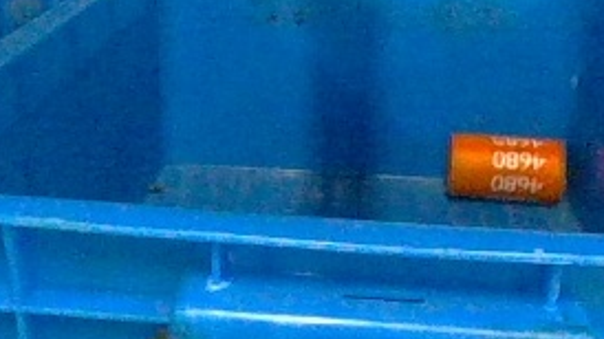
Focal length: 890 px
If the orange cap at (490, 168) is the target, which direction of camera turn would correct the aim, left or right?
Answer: Right.
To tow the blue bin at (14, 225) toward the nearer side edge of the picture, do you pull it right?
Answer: No.
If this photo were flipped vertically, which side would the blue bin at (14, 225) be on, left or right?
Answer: Left.
